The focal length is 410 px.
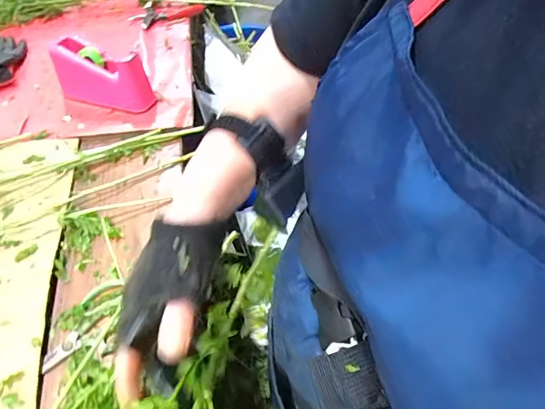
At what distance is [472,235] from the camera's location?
15.1cm

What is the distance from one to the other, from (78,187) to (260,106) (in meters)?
0.720

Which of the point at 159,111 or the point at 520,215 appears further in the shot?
the point at 159,111

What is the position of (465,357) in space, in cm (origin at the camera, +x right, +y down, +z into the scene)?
(7.1, 5.6, 16.0)

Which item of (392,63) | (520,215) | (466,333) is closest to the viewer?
(520,215)

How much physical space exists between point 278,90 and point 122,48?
18.51 inches

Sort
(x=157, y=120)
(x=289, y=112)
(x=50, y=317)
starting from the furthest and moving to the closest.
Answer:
(x=289, y=112) → (x=157, y=120) → (x=50, y=317)

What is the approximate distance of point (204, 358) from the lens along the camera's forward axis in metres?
0.333

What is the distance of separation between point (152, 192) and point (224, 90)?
0.613 m

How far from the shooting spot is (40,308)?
540 mm

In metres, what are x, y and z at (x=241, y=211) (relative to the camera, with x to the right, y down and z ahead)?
(-0.029, 0.006, 0.368)

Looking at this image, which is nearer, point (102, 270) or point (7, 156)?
point (102, 270)

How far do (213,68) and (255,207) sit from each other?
92.1 centimetres

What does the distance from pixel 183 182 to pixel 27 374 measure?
35.7 centimetres

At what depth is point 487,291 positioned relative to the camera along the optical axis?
0.494 ft

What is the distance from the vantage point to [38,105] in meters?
0.808

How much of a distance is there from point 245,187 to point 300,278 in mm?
92

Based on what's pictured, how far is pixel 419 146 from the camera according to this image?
167mm

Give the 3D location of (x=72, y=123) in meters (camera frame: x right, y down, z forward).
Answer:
(-0.396, -0.161, 0.773)

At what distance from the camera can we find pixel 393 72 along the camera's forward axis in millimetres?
188

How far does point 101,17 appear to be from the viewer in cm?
106.1

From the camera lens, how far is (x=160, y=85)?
855 mm

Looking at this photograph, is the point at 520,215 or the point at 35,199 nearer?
the point at 520,215
